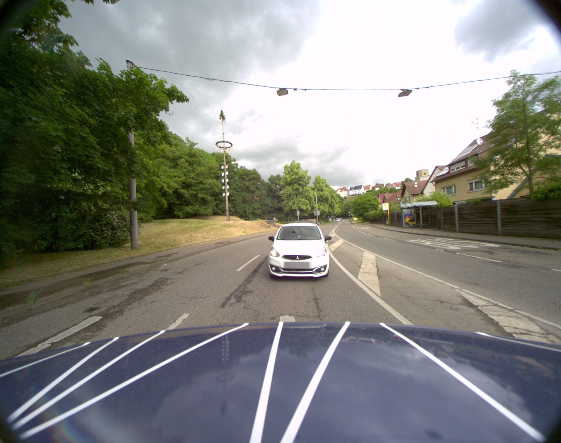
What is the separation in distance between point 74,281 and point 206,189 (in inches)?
1563

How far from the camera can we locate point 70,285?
217 inches

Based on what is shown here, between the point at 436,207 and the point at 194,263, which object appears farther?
the point at 436,207

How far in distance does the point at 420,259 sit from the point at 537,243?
20.4ft

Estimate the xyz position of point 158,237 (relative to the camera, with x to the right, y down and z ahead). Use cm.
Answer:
(-958, 104, 1528)

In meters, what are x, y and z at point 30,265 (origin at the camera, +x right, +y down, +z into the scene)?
(-9.52, 1.58, 7.47)

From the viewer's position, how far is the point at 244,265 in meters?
7.63

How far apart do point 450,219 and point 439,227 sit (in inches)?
105

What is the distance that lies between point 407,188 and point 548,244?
4945cm

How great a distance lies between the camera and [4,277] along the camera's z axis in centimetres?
614

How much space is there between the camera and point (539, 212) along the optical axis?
9.44 meters

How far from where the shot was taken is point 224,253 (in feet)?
34.6

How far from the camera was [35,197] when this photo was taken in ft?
20.5

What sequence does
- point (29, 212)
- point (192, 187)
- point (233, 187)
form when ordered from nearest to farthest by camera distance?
1. point (29, 212)
2. point (192, 187)
3. point (233, 187)

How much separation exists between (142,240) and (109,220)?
12.0ft

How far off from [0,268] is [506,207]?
71.9 feet

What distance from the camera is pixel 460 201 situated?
26572mm

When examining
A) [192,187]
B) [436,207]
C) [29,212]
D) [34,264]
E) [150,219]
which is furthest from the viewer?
[192,187]

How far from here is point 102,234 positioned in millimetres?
10356

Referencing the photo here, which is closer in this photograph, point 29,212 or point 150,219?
point 29,212

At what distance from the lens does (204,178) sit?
3790 centimetres

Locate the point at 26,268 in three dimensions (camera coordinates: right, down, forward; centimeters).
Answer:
(-920, 160, 710)

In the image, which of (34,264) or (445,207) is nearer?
(34,264)
